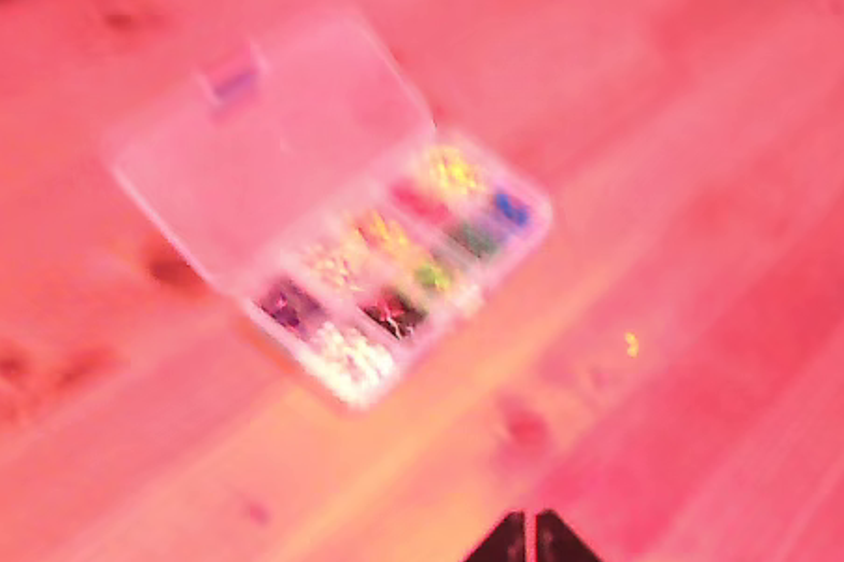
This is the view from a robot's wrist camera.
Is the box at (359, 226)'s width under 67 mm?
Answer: No.
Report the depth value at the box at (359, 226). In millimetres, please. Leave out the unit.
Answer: 353
